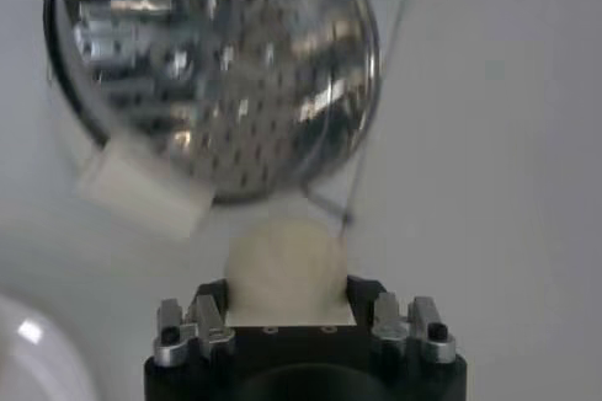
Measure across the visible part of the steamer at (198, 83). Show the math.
True size ~ 28.9 cm
Endpoints: (59, 83), (379, 83)
Size in pixels = 379 - 59 = 320 px
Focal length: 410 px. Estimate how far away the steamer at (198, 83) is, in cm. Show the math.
Depth = focal length * true size / size in pixels = 410 * 28.9 / 320 = 37.0 cm
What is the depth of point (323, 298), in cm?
22.6
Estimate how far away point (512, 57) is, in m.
0.52
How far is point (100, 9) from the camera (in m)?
0.33
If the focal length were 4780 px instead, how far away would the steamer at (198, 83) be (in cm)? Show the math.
Depth = focal length * true size / size in pixels = 4780 * 28.9 / 320 = 431.7 cm
